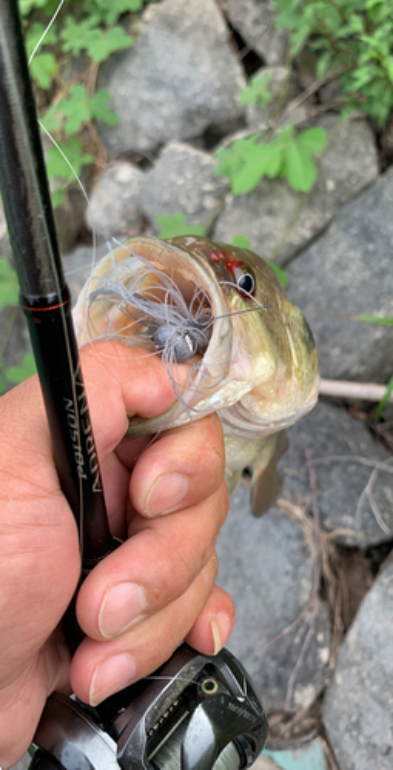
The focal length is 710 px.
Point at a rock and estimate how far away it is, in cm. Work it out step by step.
Location: (272, 602)
Edges: (242, 487), (296, 709)
Span in pixels = sqrt((296 - 242)^2 + (709 - 487)^2) = 228 px
Real span: about 22.0 cm
Depth = focal length * real span / span in pixels = 710 * 22.0 / 228 = 68.5 cm
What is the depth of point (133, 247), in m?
0.369
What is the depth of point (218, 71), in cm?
87.1
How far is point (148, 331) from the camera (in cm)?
38.9
